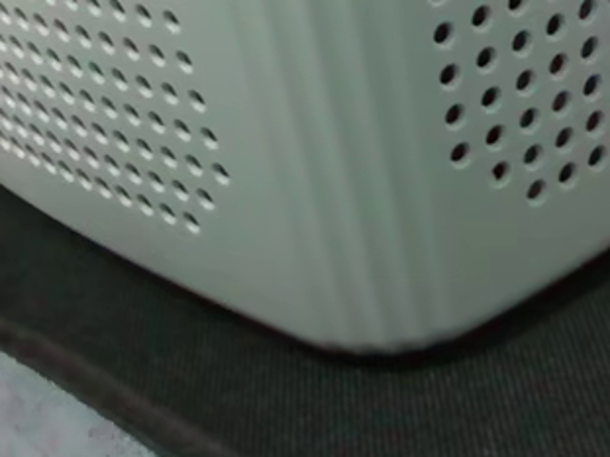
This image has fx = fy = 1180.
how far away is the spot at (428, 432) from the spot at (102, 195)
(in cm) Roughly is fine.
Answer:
~13 centimeters
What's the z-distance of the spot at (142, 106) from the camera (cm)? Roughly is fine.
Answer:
~31 centimeters
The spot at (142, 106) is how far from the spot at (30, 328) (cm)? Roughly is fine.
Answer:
~10 centimeters
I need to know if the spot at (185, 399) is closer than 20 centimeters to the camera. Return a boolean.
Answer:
false
